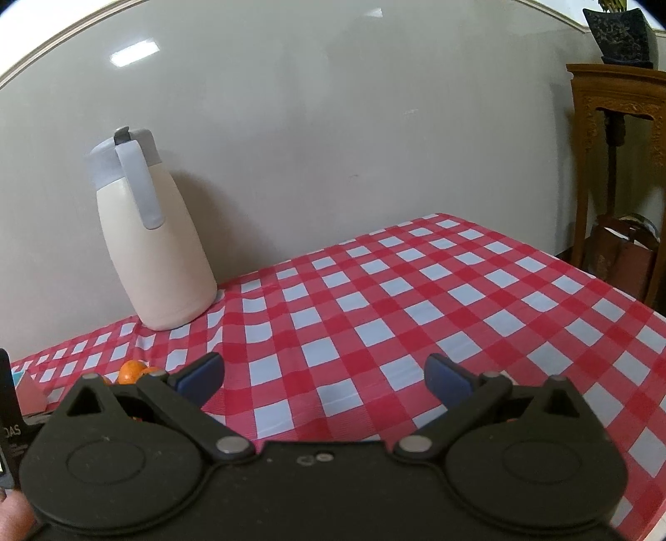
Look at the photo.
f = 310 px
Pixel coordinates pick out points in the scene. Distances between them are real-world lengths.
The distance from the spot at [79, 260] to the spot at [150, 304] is 0.231 m.
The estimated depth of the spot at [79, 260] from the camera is 0.425 m.
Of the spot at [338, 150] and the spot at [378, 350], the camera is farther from the spot at [338, 150].
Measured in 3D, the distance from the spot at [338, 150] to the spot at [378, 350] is 0.354 m.
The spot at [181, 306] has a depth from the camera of 0.372 m.
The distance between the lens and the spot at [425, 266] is 0.378 m.
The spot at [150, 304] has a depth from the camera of 0.357 m.
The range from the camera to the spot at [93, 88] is 0.322 m.
